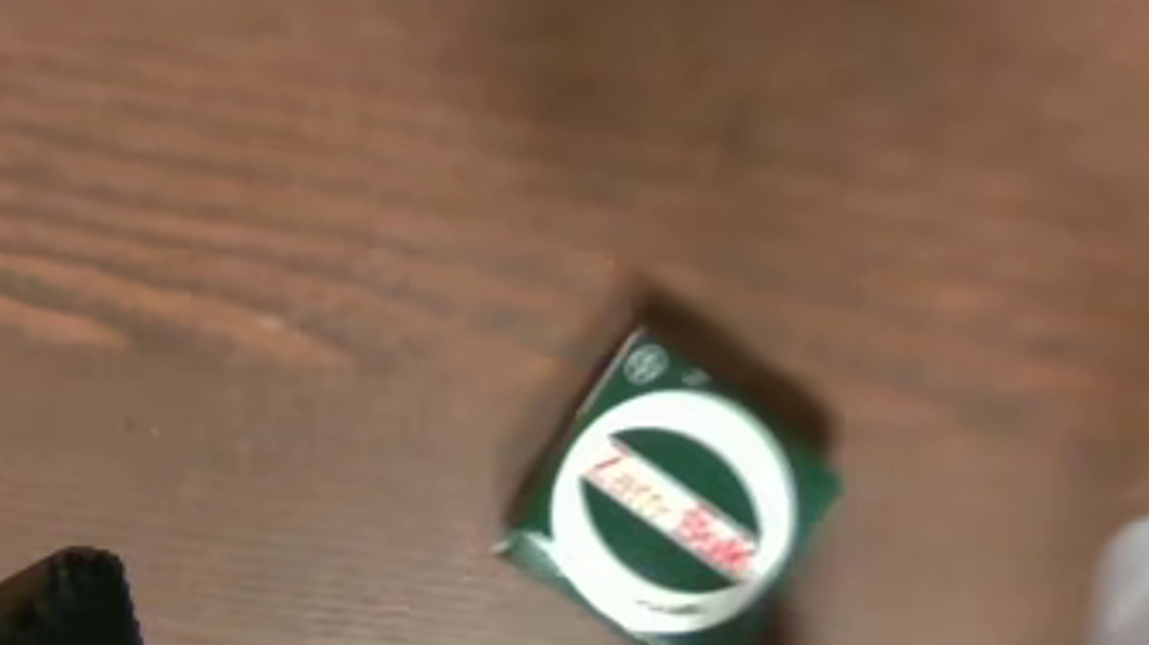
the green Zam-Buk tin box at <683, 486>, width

2.4 in

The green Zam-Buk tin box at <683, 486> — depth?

10.2 in

